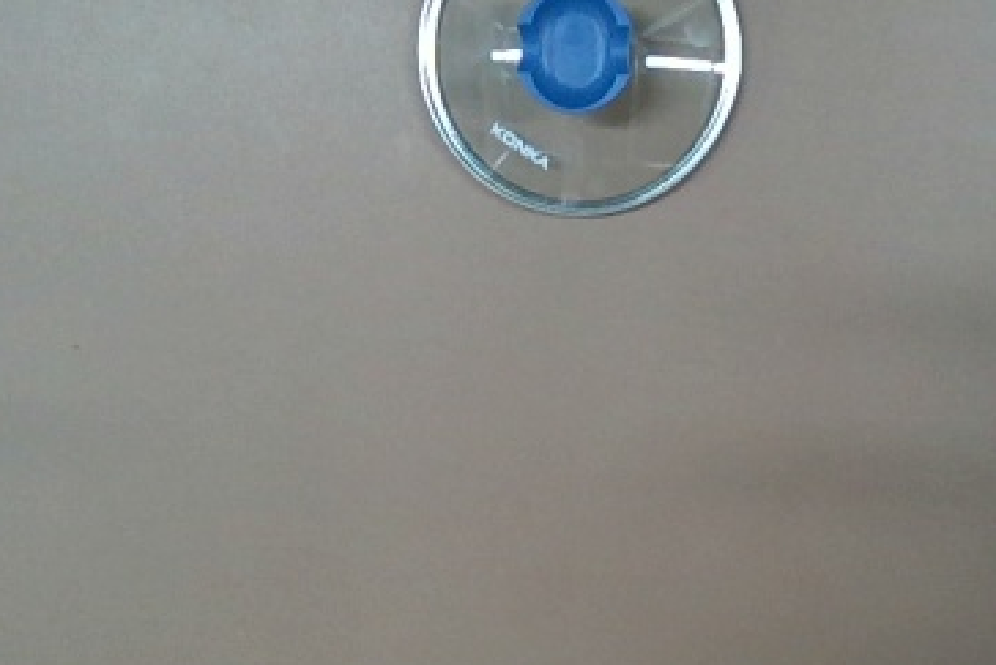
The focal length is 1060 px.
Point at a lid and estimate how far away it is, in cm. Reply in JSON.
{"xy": [578, 42], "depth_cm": 51.8}
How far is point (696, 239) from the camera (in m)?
0.595
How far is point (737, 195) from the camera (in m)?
0.590
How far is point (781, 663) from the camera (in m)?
0.644
